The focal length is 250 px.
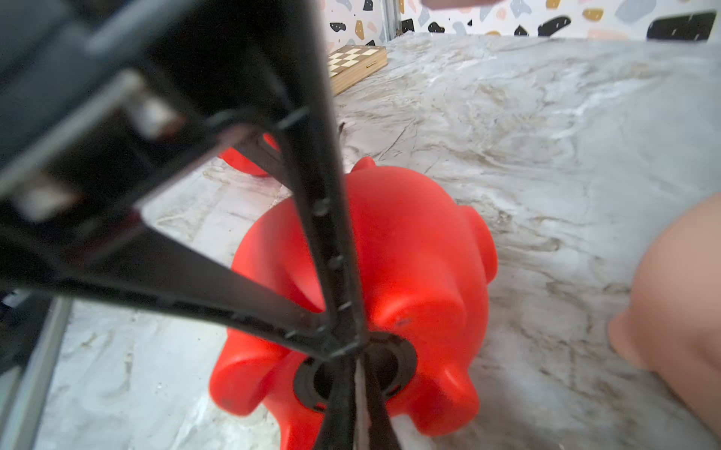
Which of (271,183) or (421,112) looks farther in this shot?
(421,112)

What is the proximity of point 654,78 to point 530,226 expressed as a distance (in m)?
0.254

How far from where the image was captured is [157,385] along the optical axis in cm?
17.0

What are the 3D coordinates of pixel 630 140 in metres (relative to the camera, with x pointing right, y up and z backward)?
(0.238, 0.067, -0.217)

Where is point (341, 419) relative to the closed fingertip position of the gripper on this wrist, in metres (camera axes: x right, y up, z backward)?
(-0.004, 0.004, 0.031)

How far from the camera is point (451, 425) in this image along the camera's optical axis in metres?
0.097

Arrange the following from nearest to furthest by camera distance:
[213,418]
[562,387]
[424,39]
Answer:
[562,387] → [213,418] → [424,39]

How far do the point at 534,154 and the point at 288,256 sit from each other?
0.820 feet

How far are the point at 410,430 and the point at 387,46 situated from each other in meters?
0.661

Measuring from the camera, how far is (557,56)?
353 mm

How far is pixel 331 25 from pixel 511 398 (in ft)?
2.360

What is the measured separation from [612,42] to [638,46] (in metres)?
0.031

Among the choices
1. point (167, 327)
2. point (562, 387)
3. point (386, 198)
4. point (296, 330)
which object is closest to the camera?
point (296, 330)

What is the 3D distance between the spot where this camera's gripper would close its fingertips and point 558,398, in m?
0.103

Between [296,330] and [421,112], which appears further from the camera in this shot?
[421,112]

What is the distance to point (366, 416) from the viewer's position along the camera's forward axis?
0.215 feet

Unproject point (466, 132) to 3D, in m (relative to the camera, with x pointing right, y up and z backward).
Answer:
(0.124, 0.095, -0.282)

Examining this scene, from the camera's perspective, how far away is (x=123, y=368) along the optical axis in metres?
0.186

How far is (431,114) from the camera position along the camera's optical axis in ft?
1.069

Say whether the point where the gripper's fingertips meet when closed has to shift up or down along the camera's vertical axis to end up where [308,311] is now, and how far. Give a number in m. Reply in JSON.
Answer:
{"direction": "up", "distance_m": 0.029}

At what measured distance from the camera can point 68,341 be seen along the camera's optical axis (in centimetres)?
21.5

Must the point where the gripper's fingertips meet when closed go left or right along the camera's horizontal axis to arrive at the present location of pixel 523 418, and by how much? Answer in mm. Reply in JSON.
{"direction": "right", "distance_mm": 78}

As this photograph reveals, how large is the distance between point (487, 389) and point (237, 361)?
12.4cm

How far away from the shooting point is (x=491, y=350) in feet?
0.455

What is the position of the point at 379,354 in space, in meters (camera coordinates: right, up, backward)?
(0.009, -0.042, -0.087)

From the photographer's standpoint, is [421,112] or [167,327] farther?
[421,112]

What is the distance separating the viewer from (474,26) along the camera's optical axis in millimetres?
517
